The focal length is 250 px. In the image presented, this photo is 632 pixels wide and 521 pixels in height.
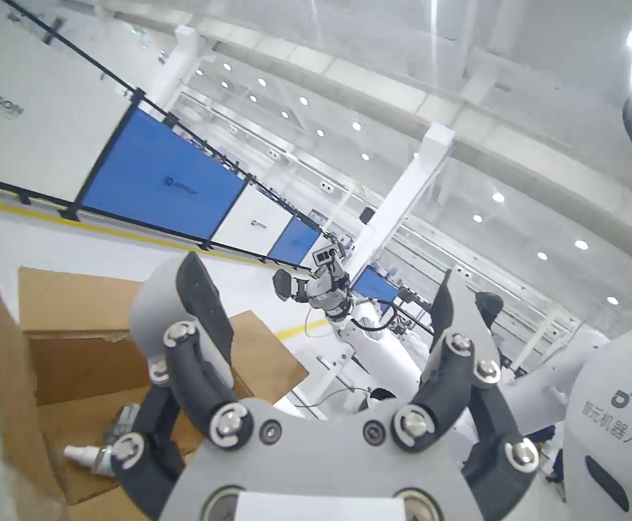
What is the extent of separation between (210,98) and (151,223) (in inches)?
323.97

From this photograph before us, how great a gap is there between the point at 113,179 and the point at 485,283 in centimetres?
866.5

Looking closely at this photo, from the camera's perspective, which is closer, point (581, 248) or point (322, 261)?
point (322, 261)

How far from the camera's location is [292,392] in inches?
70.24

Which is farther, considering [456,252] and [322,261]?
[456,252]

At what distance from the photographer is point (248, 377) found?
1.600ft

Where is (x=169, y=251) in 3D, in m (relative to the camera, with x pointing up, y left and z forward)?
(0.097, 1.552, 2.613)

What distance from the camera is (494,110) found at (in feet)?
18.688

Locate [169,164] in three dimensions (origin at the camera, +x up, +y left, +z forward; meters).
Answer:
(0.938, 1.420, 2.366)

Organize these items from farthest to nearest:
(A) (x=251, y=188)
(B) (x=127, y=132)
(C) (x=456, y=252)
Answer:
(C) (x=456, y=252) > (A) (x=251, y=188) > (B) (x=127, y=132)

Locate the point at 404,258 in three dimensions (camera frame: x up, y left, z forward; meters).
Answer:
(0.074, -2.804, 7.651)

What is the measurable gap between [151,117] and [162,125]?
0.107 metres

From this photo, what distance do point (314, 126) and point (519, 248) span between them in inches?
294.62

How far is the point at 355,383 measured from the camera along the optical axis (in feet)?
8.369

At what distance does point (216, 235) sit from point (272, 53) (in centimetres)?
657.2

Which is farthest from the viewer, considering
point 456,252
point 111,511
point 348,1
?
point 456,252

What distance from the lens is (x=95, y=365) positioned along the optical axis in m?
0.409

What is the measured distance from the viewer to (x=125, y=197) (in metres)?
2.221

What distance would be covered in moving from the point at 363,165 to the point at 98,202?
294.80 inches

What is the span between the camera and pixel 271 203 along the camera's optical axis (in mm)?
3872

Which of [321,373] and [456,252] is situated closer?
[321,373]

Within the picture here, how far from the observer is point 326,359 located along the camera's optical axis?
2642 millimetres

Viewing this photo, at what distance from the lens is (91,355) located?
394 millimetres
